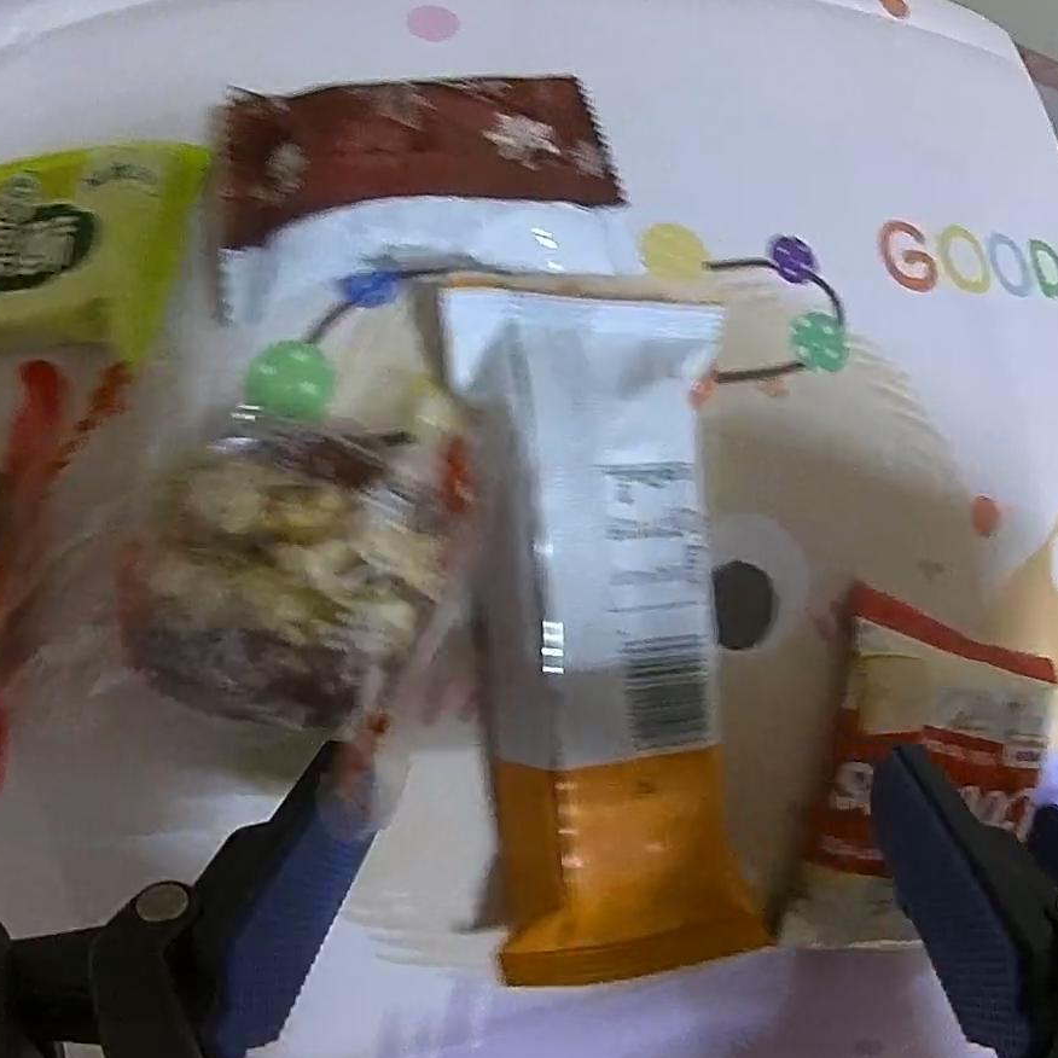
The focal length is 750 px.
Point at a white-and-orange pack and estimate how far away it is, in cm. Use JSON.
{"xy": [609, 585], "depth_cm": 12.6}
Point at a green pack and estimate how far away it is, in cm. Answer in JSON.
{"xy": [36, 257], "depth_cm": 9.5}
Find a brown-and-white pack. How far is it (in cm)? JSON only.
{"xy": [406, 162], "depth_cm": 12.3}
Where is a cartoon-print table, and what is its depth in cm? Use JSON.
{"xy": [925, 139], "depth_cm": 18.2}
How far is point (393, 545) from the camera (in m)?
0.10
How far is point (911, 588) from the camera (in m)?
0.17
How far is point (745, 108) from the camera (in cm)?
16.1
